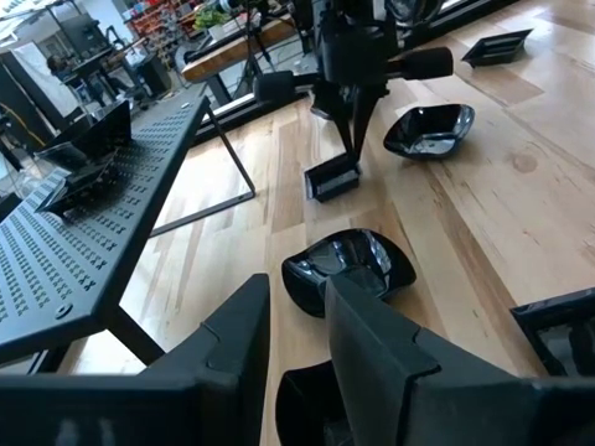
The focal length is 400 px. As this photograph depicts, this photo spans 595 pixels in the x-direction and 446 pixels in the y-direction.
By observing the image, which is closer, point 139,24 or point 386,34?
point 386,34

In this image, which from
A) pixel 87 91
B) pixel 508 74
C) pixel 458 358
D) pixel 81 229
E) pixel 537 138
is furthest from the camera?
pixel 87 91

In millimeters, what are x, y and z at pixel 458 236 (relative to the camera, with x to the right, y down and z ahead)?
(124, 10, 321)

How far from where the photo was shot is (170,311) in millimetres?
397

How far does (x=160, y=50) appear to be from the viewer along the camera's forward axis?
4.001 m

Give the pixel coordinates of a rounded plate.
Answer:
(348,268)

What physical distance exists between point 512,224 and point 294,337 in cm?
18.3

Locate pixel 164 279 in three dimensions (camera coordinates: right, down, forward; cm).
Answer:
(-15.3, 6.4, 44.8)

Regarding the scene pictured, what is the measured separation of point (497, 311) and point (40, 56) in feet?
14.587

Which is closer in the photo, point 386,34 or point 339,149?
point 386,34

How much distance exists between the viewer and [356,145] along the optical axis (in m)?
0.429

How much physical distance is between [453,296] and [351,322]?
21.8cm

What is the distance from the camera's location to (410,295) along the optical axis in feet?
0.965

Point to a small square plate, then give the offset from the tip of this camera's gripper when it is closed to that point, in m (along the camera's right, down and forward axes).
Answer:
(330, 183), offset (0.033, -0.062, 0.330)

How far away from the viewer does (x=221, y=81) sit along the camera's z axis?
1.940 m

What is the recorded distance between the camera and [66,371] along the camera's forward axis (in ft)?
1.286

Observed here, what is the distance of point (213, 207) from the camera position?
0.535 meters

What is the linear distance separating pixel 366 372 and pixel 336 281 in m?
0.028

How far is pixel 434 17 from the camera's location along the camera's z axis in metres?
0.706
